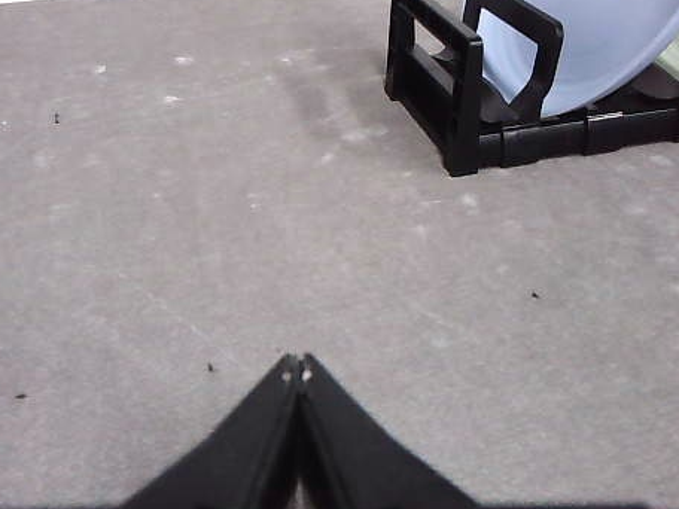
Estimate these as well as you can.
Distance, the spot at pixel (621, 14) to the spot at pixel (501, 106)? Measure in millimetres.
about 77mm
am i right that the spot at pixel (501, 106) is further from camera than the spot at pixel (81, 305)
yes
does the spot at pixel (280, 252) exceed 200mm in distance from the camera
yes
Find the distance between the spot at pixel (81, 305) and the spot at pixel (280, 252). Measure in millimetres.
about 95mm
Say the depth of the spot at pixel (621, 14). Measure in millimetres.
about 378mm
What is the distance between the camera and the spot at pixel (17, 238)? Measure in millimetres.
about 331mm
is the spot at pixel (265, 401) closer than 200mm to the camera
yes
